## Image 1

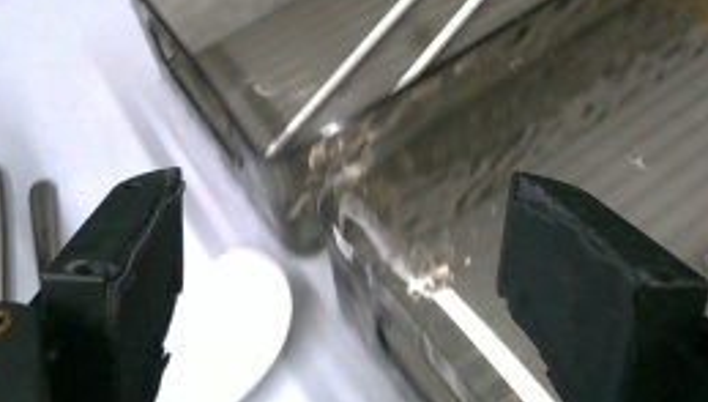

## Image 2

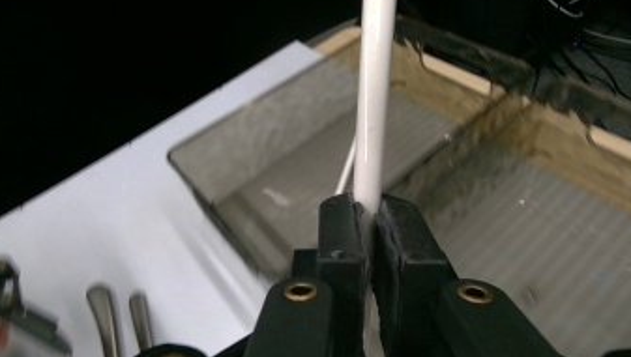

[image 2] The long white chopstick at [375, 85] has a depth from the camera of 8.5 centimetres.
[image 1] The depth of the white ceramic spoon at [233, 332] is 23.6 centimetres.
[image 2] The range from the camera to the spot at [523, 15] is 119.8 centimetres.
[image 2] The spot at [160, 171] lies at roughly 42.9 centimetres from the camera.
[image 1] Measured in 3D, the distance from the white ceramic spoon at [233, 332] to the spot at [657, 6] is 22.4 centimetres.
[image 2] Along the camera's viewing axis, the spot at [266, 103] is 36.3 centimetres out.
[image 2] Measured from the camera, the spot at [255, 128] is 36.9 centimetres away.
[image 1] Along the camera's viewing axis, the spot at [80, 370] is 6.7 centimetres out.
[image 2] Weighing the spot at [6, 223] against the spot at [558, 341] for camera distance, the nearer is the spot at [558, 341].
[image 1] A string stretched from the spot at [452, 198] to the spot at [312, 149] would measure 8.6 centimetres.
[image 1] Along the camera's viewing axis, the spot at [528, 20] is 22.4 centimetres out.
